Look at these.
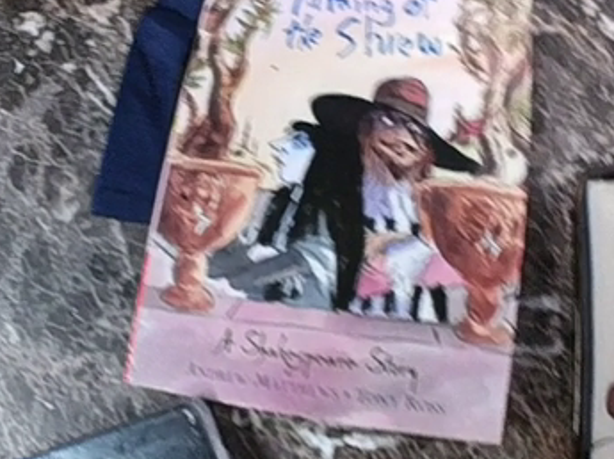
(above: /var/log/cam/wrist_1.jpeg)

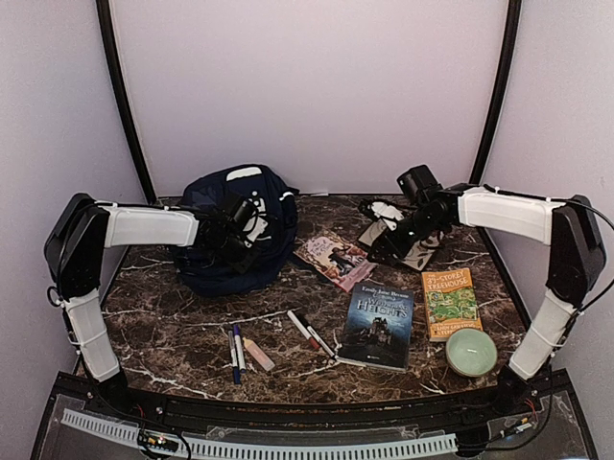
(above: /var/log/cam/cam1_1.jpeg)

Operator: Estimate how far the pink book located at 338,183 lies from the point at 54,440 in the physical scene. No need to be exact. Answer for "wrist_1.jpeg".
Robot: Roughly 140 millimeters.
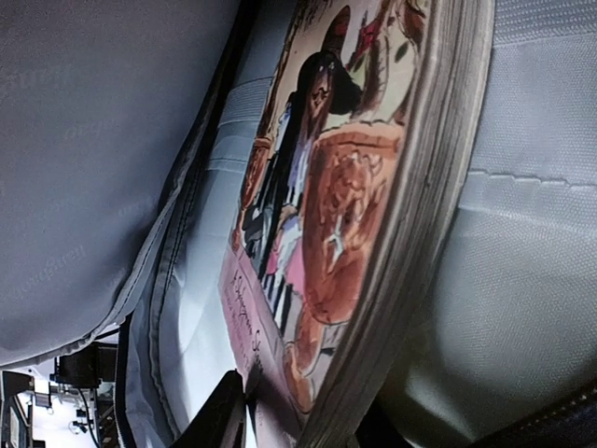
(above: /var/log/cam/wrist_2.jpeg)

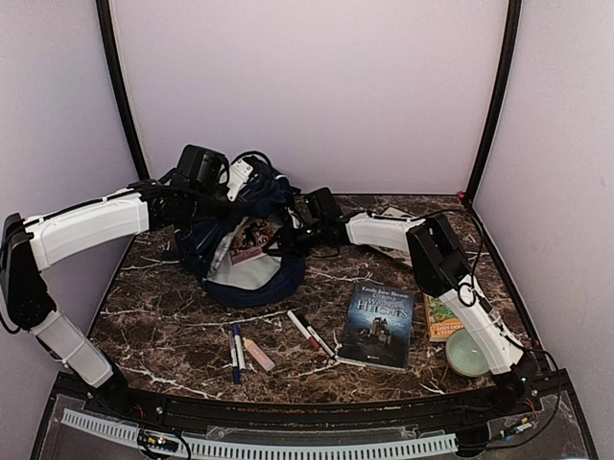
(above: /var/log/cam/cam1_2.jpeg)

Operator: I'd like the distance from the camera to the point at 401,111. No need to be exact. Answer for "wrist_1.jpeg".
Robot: Estimated at 215 millimeters.
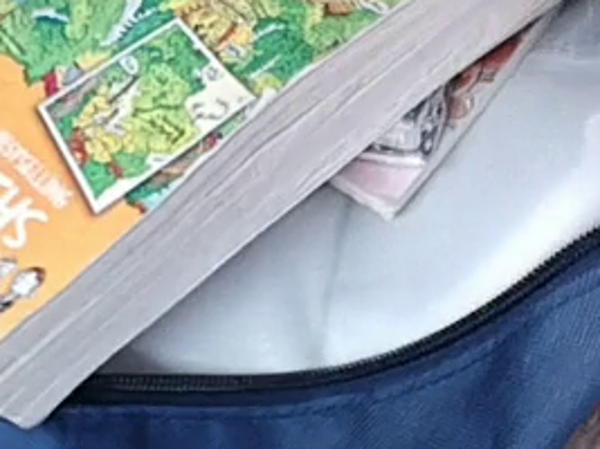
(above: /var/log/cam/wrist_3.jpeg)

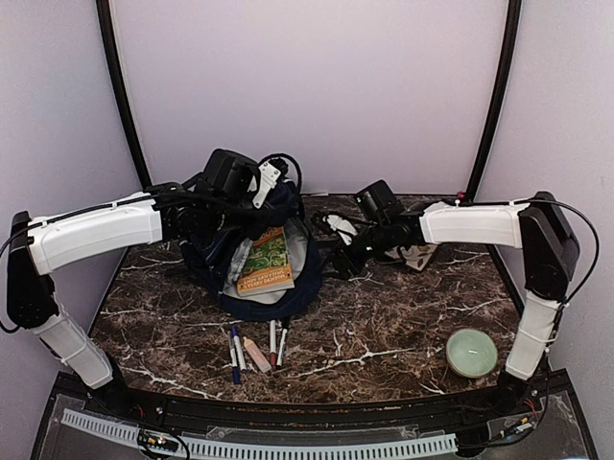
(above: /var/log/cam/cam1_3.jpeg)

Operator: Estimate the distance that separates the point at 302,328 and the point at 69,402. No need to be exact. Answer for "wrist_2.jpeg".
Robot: About 3849 millimeters.
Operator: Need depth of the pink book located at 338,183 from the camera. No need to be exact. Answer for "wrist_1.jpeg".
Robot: 211 millimeters.
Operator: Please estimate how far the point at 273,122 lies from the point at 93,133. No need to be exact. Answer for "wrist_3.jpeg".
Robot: Looks like 38 millimeters.
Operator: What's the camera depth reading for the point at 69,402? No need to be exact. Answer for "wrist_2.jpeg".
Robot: I'd estimate 2477 millimeters.
